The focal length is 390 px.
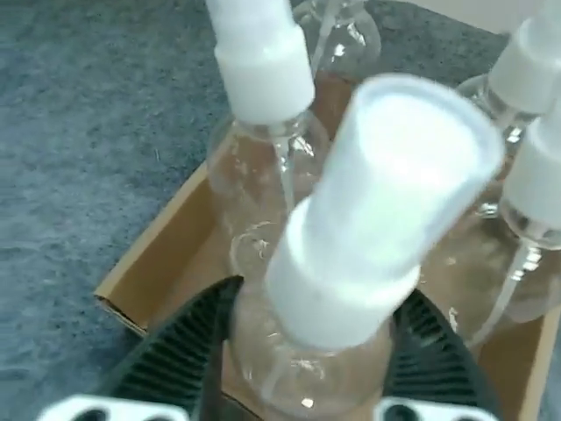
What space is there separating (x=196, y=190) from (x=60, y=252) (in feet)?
0.268

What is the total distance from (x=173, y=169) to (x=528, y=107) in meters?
0.172

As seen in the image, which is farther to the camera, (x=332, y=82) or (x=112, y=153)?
(x=112, y=153)

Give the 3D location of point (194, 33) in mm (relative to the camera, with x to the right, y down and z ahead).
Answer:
(-68, -125, 280)

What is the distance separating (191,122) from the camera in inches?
9.43

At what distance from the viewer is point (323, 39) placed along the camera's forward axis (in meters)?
0.147

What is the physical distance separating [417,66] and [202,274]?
8.02 inches

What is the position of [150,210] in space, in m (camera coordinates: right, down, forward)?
(-0.074, 0.000, 0.208)

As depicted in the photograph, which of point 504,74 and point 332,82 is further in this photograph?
point 332,82

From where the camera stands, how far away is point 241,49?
0.297 ft

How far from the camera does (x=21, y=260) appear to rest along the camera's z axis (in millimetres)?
191

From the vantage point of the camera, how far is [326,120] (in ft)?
0.578

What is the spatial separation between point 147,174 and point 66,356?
0.319 feet

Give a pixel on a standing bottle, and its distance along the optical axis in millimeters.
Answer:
(264, 66), 91 millimeters

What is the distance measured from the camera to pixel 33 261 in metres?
0.191

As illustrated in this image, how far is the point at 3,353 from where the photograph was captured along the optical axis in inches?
6.68

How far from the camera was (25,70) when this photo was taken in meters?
0.253

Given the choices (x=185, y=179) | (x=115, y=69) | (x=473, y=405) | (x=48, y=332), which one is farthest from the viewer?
(x=115, y=69)
